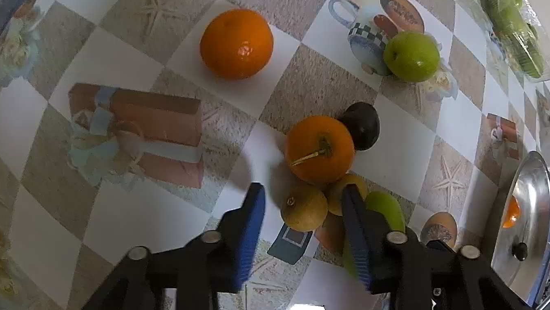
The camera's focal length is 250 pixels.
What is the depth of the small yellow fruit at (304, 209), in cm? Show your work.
Physical size ≈ 2.4 cm
Endpoints: (293, 229), (317, 188)
Size in the image = sqrt((317 - 293)^2 + (229 - 188)^2) = 48 px
Depth = focal length * physical size / size in the image = 250 * 2.4 / 48 = 12.5 cm
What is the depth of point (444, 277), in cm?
6.2
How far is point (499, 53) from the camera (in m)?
0.260
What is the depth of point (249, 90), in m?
0.145
